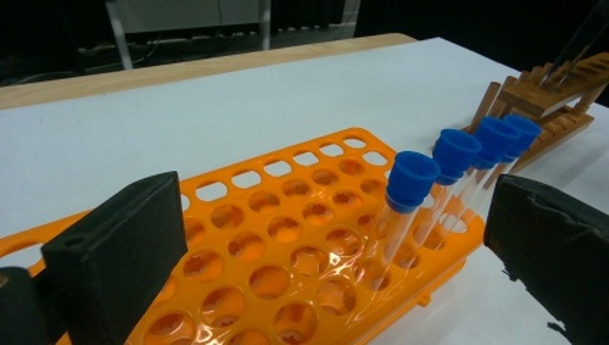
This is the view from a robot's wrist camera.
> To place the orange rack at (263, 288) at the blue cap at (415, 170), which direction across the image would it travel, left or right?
right
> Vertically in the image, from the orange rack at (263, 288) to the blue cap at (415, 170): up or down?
up
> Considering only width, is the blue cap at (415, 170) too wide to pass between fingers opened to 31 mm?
no
